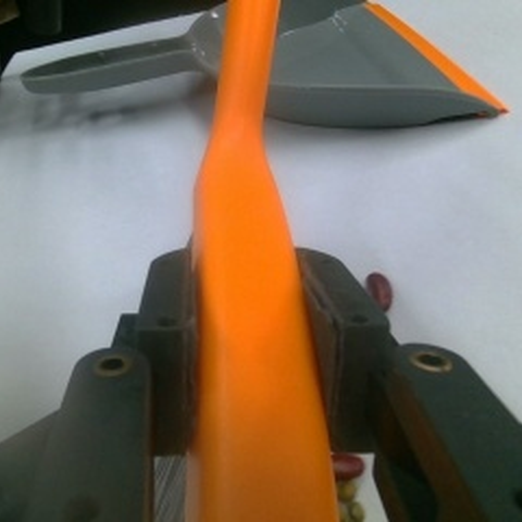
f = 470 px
the handle at pixel 120,66 longest visible dimension: 10.2 centimeters
farther target (the orange utensil at pixel 259,462, the handle at pixel 120,66): the handle
